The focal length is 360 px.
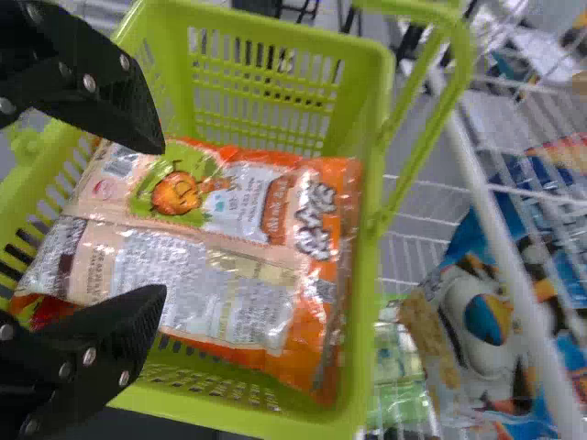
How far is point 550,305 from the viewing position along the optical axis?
0.327 metres

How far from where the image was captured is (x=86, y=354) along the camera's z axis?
0.317 ft

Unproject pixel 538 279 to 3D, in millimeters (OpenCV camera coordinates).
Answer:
(230, 59, 342)

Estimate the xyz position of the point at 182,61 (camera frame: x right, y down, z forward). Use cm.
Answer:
(-12.2, -16.7, 38.2)

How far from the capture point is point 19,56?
95 mm

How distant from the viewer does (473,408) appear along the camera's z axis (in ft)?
1.227

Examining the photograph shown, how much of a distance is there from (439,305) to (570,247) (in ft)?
0.480

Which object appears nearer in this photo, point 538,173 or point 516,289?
point 516,289

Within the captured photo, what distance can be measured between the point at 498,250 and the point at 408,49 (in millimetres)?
2761

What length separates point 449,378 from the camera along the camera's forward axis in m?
0.395

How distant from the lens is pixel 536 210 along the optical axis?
0.363 meters

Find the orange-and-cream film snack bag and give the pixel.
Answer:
[203,284]

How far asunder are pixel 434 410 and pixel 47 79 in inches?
19.18

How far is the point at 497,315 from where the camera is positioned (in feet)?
1.181

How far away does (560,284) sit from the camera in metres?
0.325

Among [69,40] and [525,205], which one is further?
[525,205]

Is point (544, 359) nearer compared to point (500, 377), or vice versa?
point (544, 359)

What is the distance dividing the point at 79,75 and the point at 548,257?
39.2 centimetres

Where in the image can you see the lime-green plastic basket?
(367, 275)
